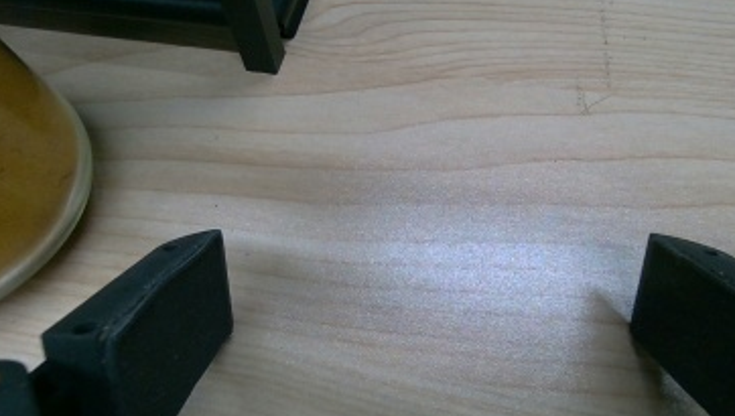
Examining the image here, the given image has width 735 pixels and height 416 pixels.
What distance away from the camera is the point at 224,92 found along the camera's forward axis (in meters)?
0.183

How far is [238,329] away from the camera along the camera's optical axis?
0.430ft

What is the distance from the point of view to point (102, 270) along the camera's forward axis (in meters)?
0.145

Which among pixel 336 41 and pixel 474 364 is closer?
pixel 474 364

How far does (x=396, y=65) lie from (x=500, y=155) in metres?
0.058

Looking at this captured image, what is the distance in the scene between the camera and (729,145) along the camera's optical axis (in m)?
0.149

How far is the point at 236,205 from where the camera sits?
0.160 m

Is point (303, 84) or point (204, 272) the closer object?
point (204, 272)

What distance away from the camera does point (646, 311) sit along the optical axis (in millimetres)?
93

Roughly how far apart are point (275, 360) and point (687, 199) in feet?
0.473

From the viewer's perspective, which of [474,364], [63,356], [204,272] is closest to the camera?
[63,356]

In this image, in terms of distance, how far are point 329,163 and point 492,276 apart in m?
0.070

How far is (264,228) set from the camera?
0.154 meters

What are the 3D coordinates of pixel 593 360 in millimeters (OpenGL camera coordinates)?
(66, -45, -124)

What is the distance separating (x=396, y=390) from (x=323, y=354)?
0.080 feet

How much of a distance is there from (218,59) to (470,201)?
0.398 feet

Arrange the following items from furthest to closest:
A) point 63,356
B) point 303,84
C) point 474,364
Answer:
point 303,84, point 474,364, point 63,356

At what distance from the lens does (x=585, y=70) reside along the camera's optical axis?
0.171 m

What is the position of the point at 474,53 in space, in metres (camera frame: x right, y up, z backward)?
(0.044, 0.063, -0.181)

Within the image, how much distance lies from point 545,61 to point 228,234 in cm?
13.9

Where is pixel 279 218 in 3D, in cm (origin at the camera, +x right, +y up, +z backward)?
(-3.0, -0.4, -15.6)

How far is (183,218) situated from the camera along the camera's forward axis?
0.520 ft
